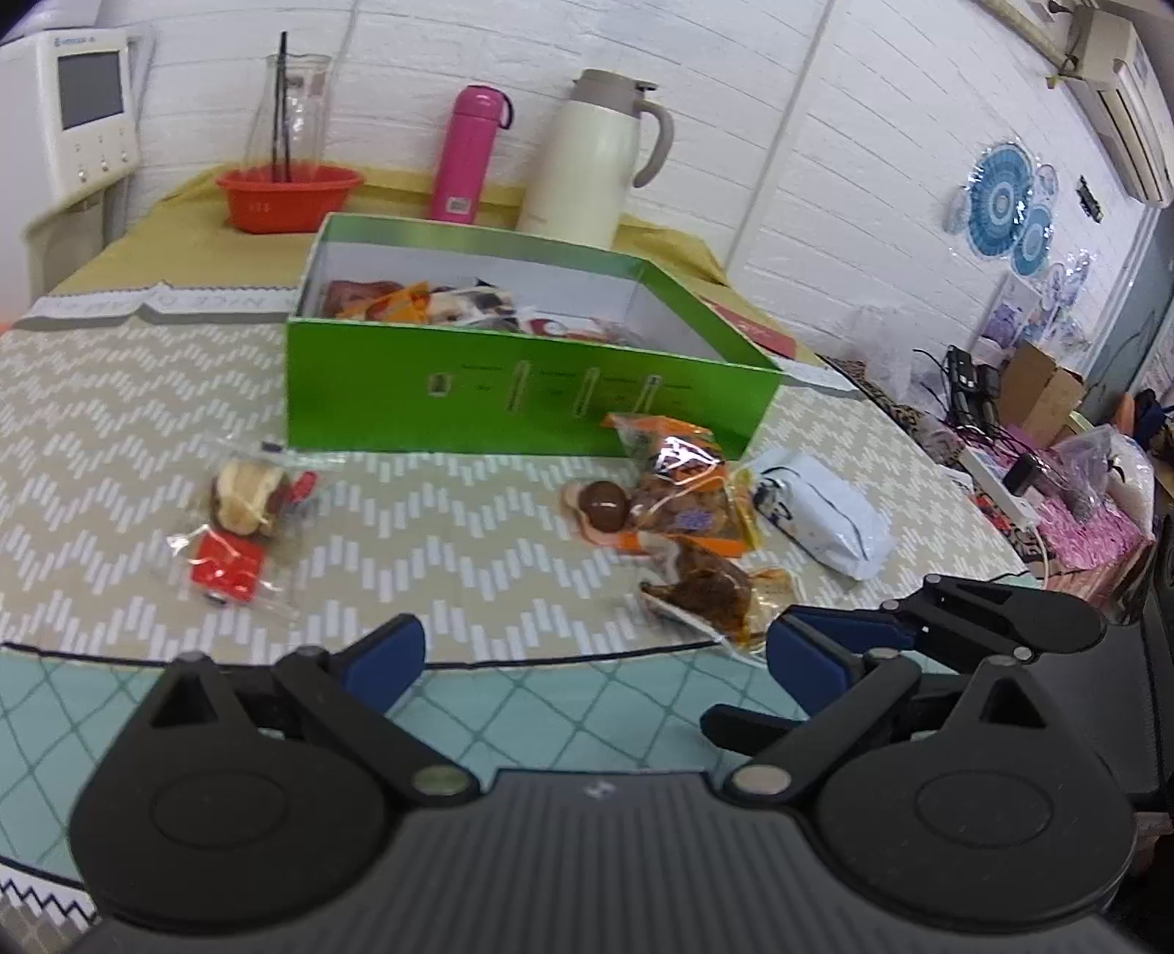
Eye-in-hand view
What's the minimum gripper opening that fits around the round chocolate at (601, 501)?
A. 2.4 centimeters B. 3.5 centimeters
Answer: A
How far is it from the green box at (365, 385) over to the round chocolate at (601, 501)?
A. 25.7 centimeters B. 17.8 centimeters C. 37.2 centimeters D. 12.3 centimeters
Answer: D
